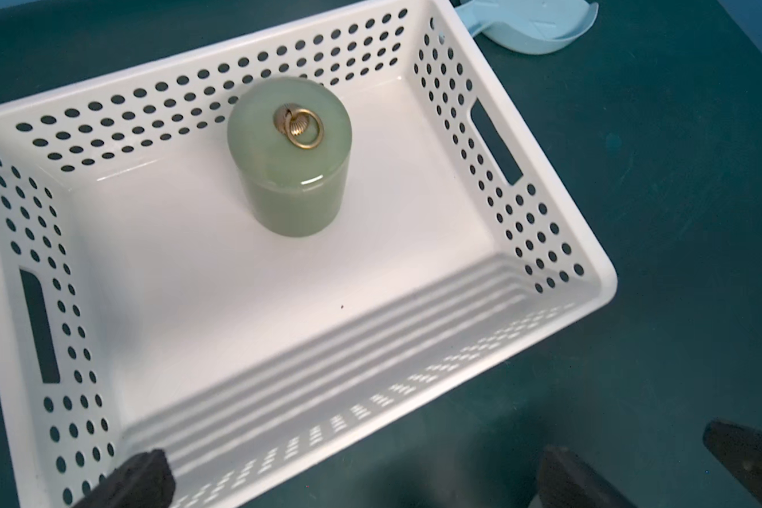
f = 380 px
Operator question: is the tea canister to the gripper's left in this view? Return a boolean.
true
How far are the gripper fingertips from the basket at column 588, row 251, in centimeters?
The gap is 21.3 cm.
Let me know the depth of the tea canister. Give it in centimeters.
Around 22.9 cm.
wrist cam: the tea canister above or below the jaws' center line, how far
Give it in centimeters.
I'd say 2.4 cm up.
